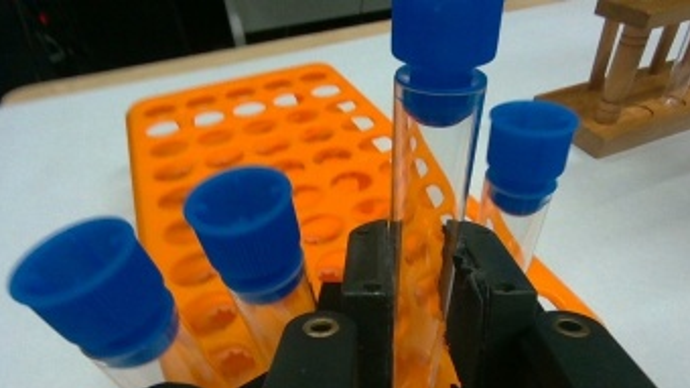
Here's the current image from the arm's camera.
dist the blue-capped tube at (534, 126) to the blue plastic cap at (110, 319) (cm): 7
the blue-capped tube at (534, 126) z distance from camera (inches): 3
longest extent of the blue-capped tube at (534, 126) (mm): 25
